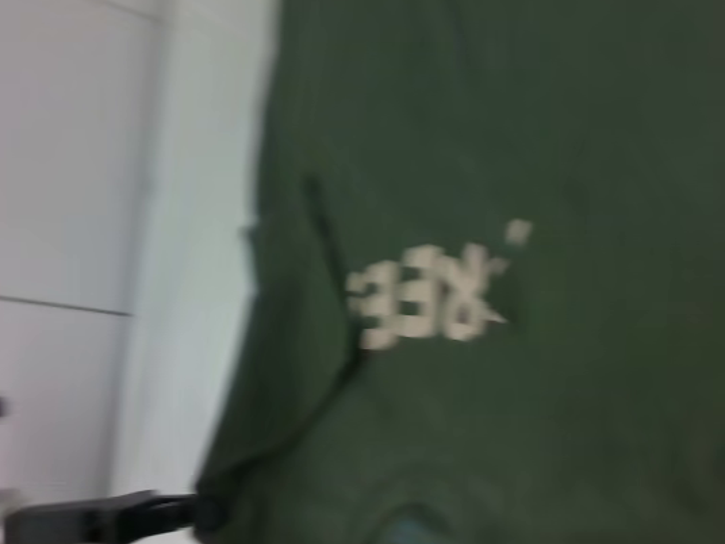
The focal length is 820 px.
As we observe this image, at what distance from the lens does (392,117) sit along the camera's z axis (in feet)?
1.719

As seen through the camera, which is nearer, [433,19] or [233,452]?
[433,19]

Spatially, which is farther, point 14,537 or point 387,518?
point 14,537

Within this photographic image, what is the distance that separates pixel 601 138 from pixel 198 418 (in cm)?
48.5

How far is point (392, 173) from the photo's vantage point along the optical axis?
513mm

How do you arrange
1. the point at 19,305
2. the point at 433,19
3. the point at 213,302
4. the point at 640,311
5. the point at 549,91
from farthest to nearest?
the point at 19,305, the point at 213,302, the point at 433,19, the point at 549,91, the point at 640,311

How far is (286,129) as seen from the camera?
0.659 m

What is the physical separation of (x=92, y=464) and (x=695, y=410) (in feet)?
2.614

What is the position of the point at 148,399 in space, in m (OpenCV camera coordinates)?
(-0.225, 0.134, 0.865)

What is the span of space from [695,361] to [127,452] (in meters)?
0.717

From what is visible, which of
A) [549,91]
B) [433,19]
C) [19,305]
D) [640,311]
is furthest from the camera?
[19,305]

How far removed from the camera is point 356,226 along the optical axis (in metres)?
0.540

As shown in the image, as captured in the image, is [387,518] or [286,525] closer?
[387,518]

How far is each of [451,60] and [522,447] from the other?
228 millimetres

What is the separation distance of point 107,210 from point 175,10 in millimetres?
258

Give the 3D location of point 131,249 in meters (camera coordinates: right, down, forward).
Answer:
(-0.282, -0.027, 1.012)

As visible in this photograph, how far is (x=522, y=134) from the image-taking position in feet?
1.349

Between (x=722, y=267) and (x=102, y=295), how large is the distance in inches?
32.04

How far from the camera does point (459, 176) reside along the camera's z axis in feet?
1.482

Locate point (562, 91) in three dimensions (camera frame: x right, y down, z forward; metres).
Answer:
(0.095, -0.086, 0.392)

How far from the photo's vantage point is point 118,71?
3.411 feet

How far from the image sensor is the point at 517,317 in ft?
1.286

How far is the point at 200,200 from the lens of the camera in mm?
821
